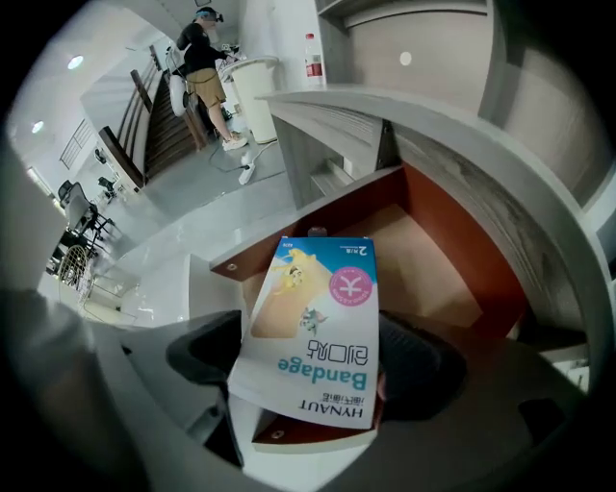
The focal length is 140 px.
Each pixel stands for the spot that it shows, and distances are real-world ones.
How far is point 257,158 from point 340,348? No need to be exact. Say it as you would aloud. one hundred twenty-two centimetres
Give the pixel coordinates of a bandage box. 312,316
